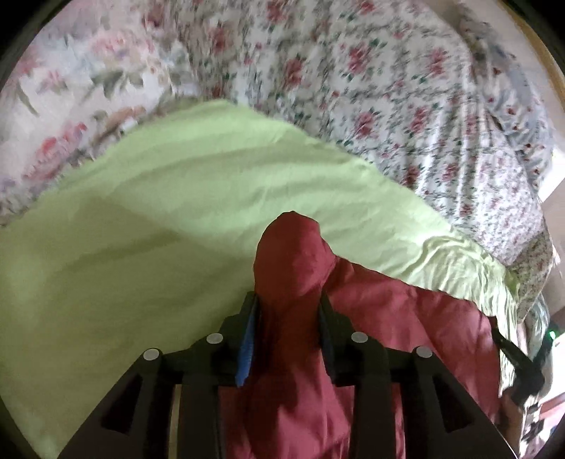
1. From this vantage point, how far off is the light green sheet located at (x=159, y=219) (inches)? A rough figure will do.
8
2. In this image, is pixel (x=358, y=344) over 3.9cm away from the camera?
yep
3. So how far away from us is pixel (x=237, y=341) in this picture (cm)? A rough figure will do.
8
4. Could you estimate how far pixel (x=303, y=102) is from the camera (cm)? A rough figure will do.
31
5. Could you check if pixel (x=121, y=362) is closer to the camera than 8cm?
nope
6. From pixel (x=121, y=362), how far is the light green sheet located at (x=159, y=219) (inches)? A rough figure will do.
6
